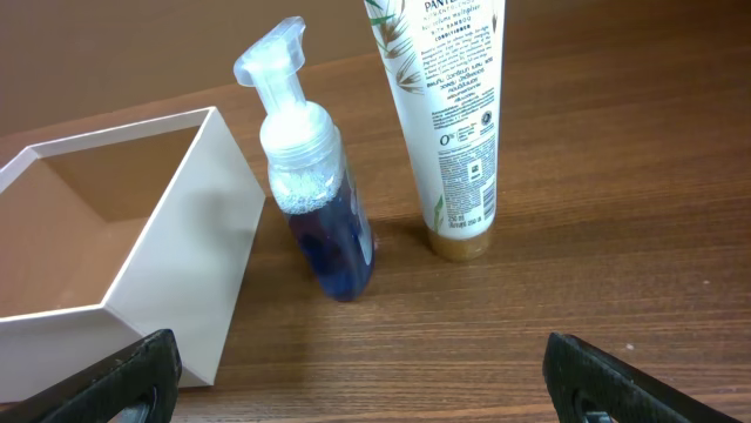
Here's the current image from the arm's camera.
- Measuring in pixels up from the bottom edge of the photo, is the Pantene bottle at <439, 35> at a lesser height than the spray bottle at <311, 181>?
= no
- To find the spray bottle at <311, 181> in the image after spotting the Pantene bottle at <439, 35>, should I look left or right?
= left
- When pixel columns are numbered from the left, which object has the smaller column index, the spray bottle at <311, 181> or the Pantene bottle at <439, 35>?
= the spray bottle
